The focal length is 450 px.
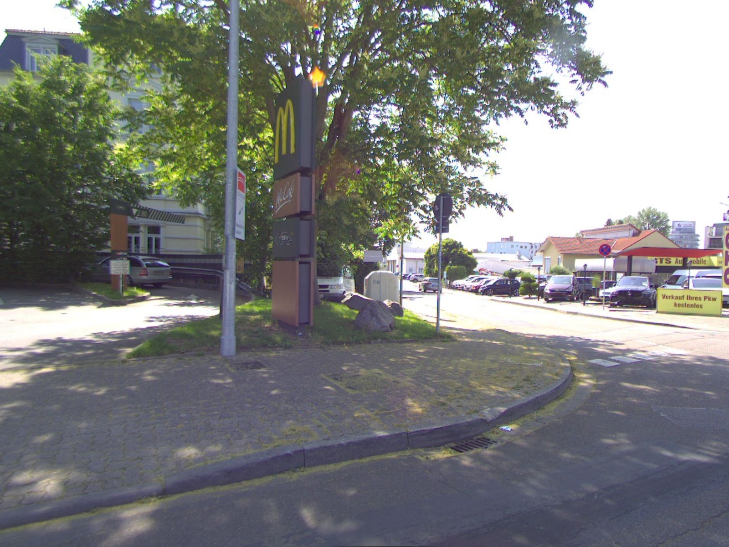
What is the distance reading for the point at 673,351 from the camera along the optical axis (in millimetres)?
9049

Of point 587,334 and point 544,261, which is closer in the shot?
point 587,334

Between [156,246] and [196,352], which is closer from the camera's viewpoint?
[196,352]

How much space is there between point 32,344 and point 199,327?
239 cm

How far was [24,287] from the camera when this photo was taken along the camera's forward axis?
57.5 feet

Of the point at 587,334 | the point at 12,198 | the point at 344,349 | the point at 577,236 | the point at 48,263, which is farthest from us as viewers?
the point at 577,236

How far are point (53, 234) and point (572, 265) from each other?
4937 cm

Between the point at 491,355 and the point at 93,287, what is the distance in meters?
15.1

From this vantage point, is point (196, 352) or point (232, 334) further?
point (232, 334)

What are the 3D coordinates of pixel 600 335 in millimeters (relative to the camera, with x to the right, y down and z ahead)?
(6092, 1529, 11255)

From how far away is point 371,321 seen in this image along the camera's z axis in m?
8.93

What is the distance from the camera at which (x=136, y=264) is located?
64.6 feet

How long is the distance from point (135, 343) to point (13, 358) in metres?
1.42

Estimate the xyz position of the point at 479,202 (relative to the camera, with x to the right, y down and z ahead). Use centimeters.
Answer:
(342, -203, 1312)

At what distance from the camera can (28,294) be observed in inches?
610

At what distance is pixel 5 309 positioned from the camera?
11.9 metres

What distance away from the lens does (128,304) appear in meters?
13.8

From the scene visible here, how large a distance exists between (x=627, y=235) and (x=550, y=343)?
56235 mm

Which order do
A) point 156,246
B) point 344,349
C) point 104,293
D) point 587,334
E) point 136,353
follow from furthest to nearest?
point 156,246, point 104,293, point 587,334, point 344,349, point 136,353

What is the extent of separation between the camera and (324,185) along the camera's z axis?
10.2 metres

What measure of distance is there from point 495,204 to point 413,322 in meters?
4.54

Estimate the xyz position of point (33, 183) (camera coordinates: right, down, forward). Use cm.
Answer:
(-1248, -326, 1765)

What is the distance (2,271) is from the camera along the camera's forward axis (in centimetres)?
1948
